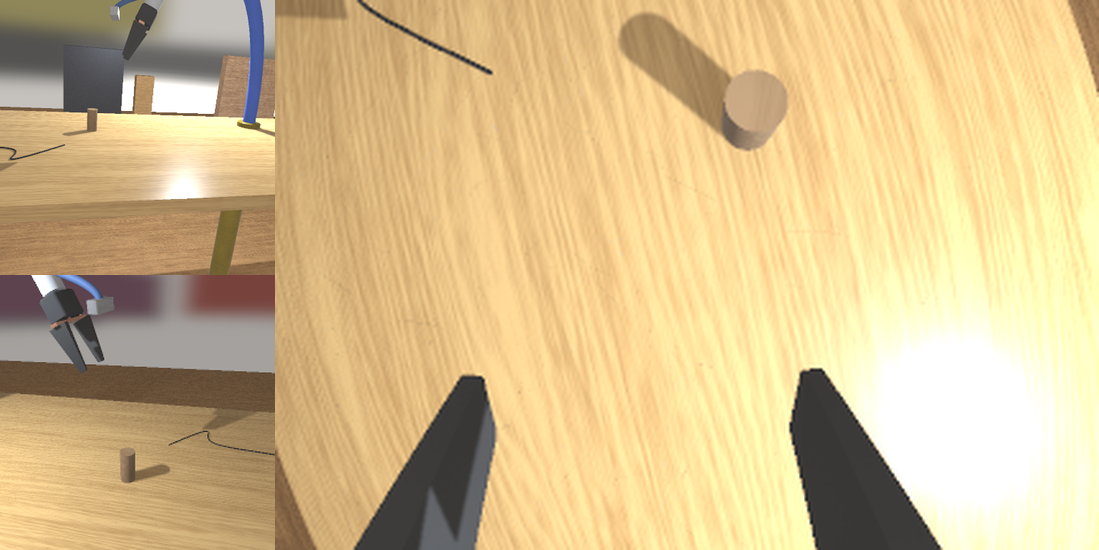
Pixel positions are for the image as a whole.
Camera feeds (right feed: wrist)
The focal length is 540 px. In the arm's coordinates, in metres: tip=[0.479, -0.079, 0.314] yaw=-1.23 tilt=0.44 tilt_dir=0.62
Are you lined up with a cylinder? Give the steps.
Cylinder: at (752, 108)
Where the gripper would land: (688, 279)
Error right in the image: about 0.037 m
Error up in the image: about 0.091 m
Image right, in the arm's axes = (cos(yaw), sin(yaw)) = (cos(-1.23), sin(-1.23)) = (0.334, -0.942)
Image up, in the arm's axes = (-sin(yaw), cos(yaw)) = (0.942, 0.334)
Move = error right * image right + error up * image up = 0.037 * (0.334, -0.942) + 0.091 * (0.942, 0.334) = (0.098, -0.004) m
Target = tip + move = (0.479, -0.079) + (0.098, -0.004) = (0.577, -0.083) m
Distance to move = sqrt(0.098^2 + (-0.004)^2) = 0.098 m
Lined up (within 0.02 m)? 0.098 >= 0.02, so no
